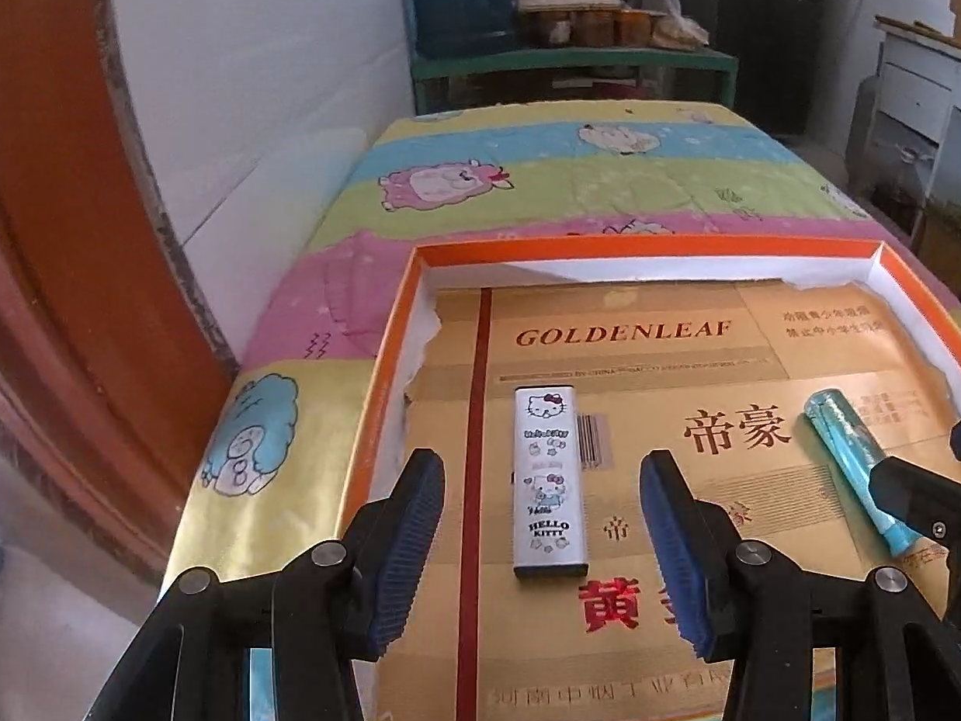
<question>Which object has the greater depth, the silver Hello Kitty lighter or the colourful cartoon cloth at pixel 543,167?</question>
<answer>The colourful cartoon cloth.</answer>
<question>Is the silver Hello Kitty lighter more than 1 centimetre in width? Write 1 for yes and 0 for no.</question>
<answer>1</answer>
